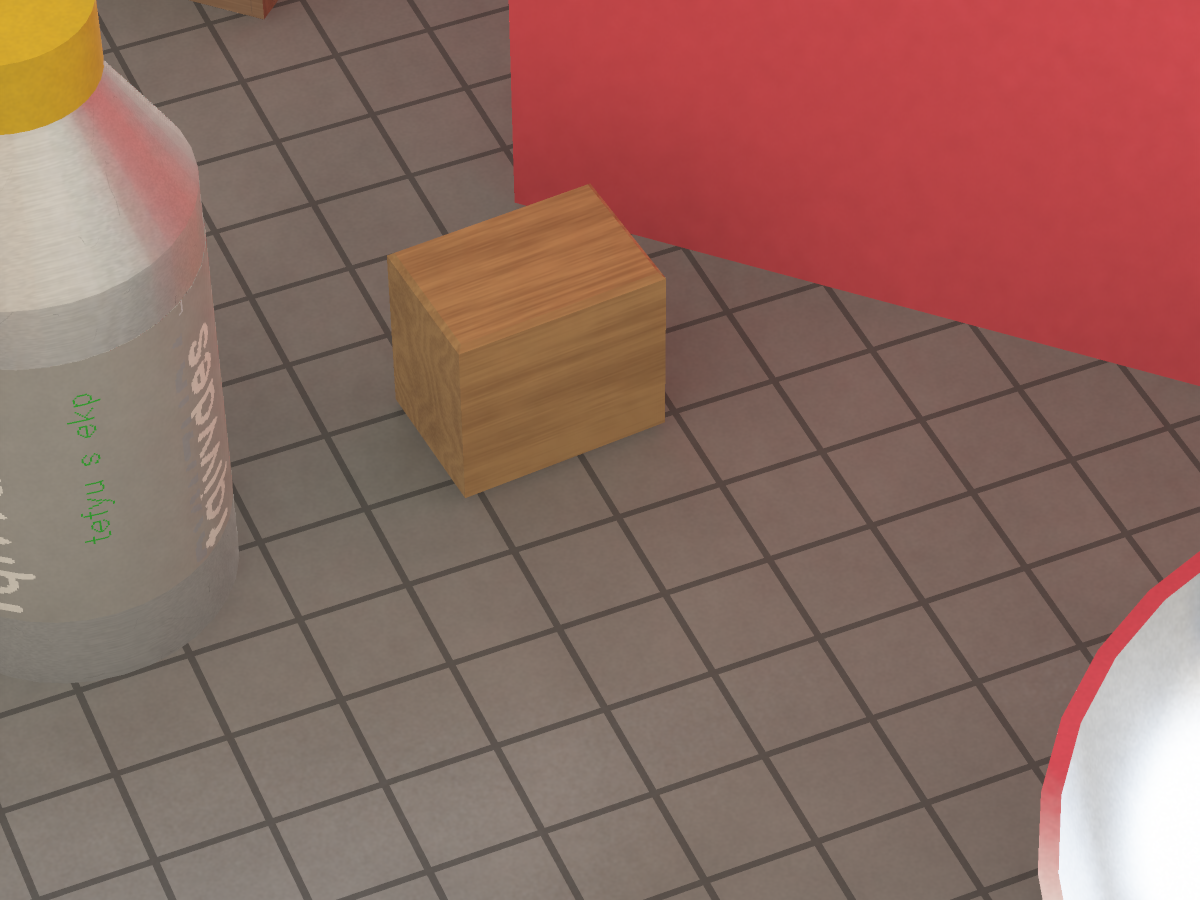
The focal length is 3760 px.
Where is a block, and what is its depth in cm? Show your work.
Location: (528, 339)
Edge pixels: (488, 220), (573, 456)
Apparent size = √((573 - 488)² + (456 - 220)²) = 251 px
Actual size ≈ 4.4 cm
Distance = focal length · actual size / apparent size = 3760 · 4.4 / 251 = 65.9 cm
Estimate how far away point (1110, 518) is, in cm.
64.5
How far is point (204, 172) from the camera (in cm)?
70.9
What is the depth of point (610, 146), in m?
0.683
